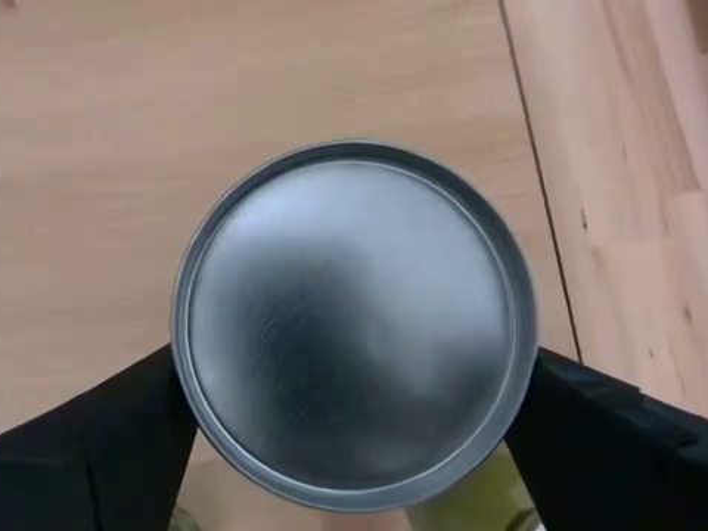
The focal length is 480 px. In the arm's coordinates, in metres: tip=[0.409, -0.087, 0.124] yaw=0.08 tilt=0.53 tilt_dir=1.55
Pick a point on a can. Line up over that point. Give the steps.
Can: pixel (351, 325)
Spot straight below the gripper: (352, 349)
Gap right in the picture ≈ -0.003 m
Gap up in the picture ≈ 0.005 m
Picture right, in the arm's axes = (cos(yaw), sin(yaw)) = (cos(0.08), sin(0.08)) = (0.997, 0.080)
Picture up, in the arm's axes = (-sin(yaw), cos(yaw)) = (-0.080, 0.997)
Move = gap right · picture right + gap up · picture up = -0.003 · (0.997, 0.080) + 0.005 · (-0.080, 0.997) = (-0.003, 0.005) m
New position = tip + move = (0.409, -0.087) + (-0.003, 0.005) = (0.406, -0.082) m
Distance to move = √((-0.003)² + 0.005²) = 0.006 m
Lined up before moving (within 0.02 m)? 0.006 < 0.02, so yes
